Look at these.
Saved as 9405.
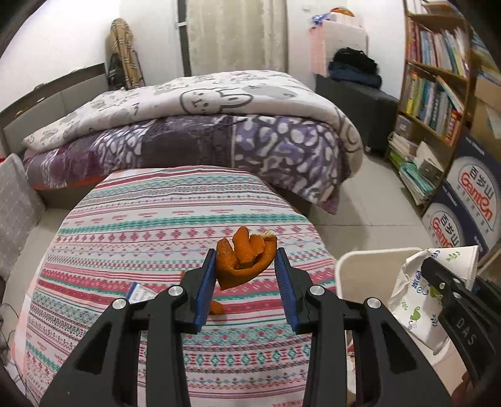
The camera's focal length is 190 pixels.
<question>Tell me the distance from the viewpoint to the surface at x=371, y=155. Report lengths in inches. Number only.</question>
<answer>40.2</answer>
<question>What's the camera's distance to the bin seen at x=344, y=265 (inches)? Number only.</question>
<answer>10.3</answer>
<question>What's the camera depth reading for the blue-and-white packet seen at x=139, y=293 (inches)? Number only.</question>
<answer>8.5</answer>
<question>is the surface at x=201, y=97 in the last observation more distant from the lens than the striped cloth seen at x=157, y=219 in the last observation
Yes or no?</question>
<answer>Yes.</answer>
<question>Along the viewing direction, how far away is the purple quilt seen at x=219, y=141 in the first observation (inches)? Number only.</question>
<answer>17.8</answer>
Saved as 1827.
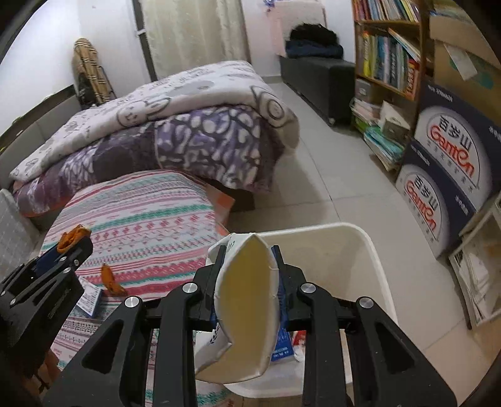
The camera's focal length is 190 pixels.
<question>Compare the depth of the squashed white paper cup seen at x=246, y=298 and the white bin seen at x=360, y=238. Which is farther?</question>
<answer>white bin</answer>
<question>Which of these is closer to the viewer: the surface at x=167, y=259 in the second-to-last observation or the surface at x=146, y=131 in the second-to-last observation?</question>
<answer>surface at x=167, y=259 in the second-to-last observation</answer>
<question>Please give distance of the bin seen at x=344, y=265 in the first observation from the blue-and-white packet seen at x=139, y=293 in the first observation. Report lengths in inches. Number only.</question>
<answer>12.0</answer>
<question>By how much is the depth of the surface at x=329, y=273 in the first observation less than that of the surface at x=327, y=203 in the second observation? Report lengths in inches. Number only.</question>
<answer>16.2</answer>
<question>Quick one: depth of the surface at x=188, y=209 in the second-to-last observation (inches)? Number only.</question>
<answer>13.5</answer>
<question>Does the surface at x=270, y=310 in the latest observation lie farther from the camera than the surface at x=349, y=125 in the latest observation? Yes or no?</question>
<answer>No.</answer>
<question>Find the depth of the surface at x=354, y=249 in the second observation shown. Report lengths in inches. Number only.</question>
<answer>10.7</answer>
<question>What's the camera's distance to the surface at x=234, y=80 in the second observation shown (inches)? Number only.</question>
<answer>18.7</answer>
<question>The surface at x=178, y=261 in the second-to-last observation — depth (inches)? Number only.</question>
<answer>10.7</answer>
